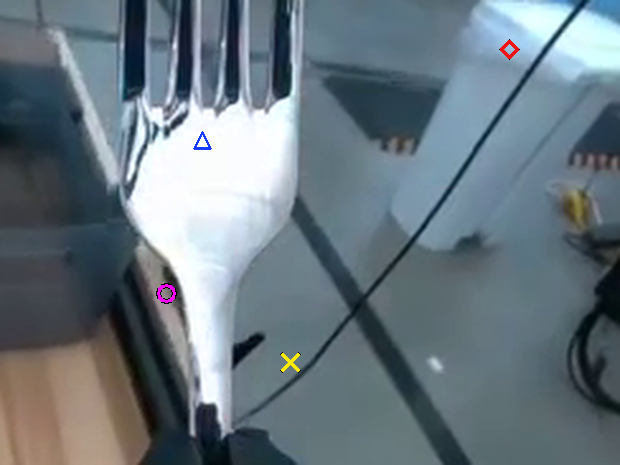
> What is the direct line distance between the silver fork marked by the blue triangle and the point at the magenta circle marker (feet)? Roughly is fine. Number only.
1
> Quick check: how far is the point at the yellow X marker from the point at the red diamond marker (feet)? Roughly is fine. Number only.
3
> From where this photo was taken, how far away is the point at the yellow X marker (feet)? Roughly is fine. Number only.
6
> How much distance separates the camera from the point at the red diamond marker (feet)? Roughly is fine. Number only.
7
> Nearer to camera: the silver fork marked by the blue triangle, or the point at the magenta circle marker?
silver fork marked by the blue triangle
